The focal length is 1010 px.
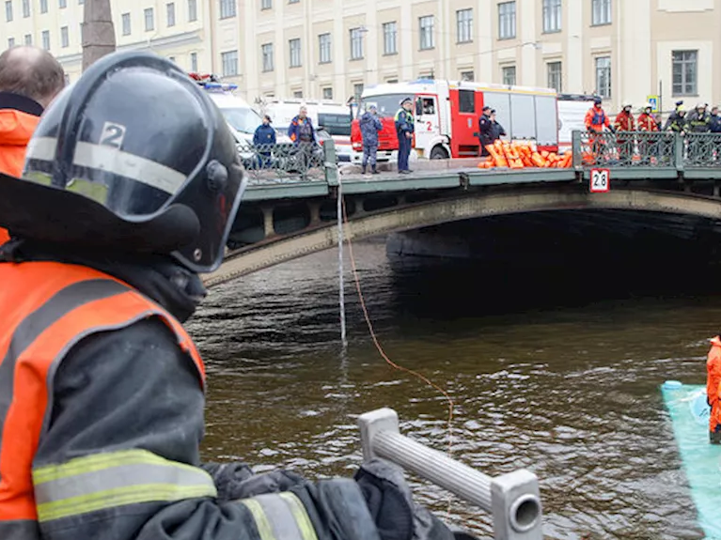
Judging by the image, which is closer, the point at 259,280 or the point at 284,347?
the point at 284,347

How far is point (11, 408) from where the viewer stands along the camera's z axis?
60.9 inches

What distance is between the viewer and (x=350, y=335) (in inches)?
917

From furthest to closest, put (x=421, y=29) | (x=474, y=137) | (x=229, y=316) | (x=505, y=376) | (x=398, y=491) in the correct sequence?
(x=421, y=29) > (x=474, y=137) > (x=229, y=316) > (x=505, y=376) > (x=398, y=491)

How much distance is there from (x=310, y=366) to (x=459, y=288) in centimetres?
1208

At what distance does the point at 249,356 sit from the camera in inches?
824

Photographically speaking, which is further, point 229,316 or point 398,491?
point 229,316

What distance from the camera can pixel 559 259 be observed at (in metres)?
36.2

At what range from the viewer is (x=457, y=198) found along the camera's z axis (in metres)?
22.2

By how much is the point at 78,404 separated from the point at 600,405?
14786 millimetres

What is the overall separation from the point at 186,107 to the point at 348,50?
5485 cm

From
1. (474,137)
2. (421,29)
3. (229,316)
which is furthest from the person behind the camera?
(421,29)

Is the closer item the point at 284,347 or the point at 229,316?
the point at 284,347

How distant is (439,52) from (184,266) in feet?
165

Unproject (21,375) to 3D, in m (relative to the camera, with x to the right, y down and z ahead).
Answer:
(-0.50, 0.16, 1.54)

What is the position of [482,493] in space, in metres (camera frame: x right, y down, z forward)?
(0.21, 0.38, 1.71)

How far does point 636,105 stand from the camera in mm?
42816

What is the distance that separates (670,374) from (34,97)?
15712mm

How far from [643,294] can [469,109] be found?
27.1ft

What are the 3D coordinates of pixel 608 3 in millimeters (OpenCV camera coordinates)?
(10759, -11568, 43705)

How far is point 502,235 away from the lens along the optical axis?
36534mm

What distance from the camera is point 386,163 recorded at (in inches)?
976

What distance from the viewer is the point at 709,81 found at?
42.1 metres
